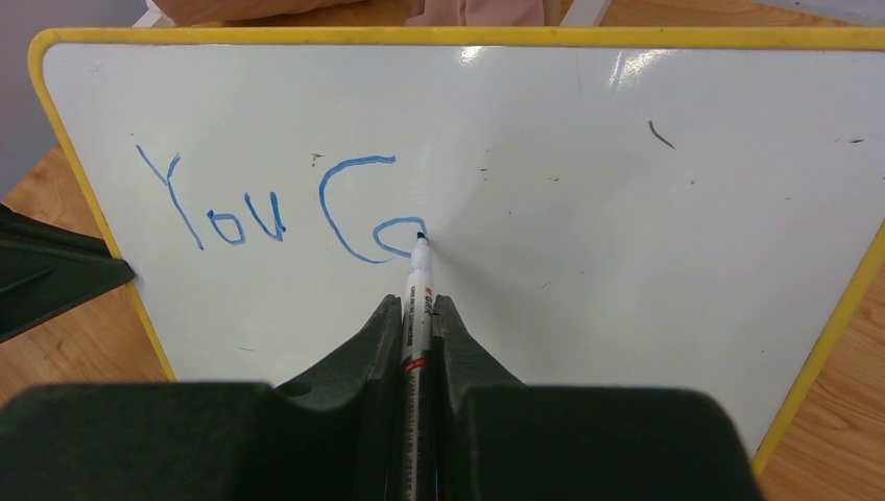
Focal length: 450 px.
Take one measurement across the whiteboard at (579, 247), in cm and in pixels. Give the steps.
Real span ≈ 33.5 cm
Edges: (115, 241), (865, 251)
Span in the image = √((865 - 115)² + (251 - 241)²) = 750 px
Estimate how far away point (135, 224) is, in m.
0.232
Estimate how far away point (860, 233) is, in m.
0.151
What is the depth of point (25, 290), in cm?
23.8
